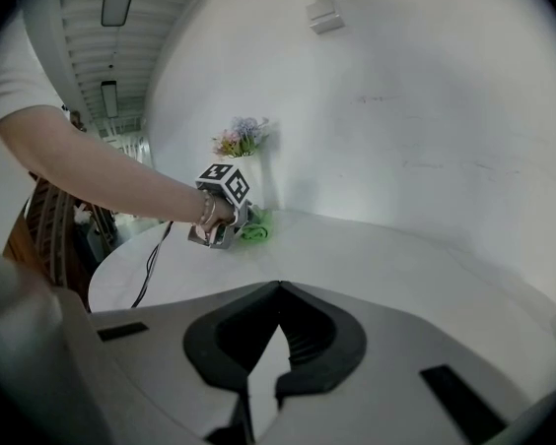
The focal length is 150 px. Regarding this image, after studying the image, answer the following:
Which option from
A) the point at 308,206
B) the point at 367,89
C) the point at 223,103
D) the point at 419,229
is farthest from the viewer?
the point at 223,103

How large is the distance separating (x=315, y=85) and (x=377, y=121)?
0.627 feet

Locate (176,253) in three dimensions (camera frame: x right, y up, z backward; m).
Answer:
(-0.261, -0.084, -0.345)

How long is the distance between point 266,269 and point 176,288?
172 mm

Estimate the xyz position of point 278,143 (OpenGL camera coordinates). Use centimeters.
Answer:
(0.1, 25.8, -44.5)

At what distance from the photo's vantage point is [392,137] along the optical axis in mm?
250

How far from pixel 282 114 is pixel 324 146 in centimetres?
17.5

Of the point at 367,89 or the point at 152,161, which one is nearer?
the point at 367,89

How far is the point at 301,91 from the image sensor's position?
1.068 feet

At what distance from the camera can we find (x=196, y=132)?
747 mm

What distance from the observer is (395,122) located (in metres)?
0.23

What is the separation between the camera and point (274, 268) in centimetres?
27.3

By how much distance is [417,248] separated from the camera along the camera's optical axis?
0.796ft

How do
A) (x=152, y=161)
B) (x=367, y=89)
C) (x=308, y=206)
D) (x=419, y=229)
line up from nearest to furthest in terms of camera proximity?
(x=367, y=89) → (x=419, y=229) → (x=308, y=206) → (x=152, y=161)

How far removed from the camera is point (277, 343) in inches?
5.91

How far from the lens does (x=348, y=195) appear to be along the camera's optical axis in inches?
14.74

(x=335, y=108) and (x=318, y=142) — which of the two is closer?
(x=335, y=108)

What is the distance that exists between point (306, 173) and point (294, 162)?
53 mm

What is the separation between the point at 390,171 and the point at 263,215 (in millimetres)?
354

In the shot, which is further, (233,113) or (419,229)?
(233,113)

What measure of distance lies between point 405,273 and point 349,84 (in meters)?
0.42

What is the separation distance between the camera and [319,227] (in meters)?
0.39

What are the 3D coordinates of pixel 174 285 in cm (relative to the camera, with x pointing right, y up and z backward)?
(-19.6, -12.3, -24.5)
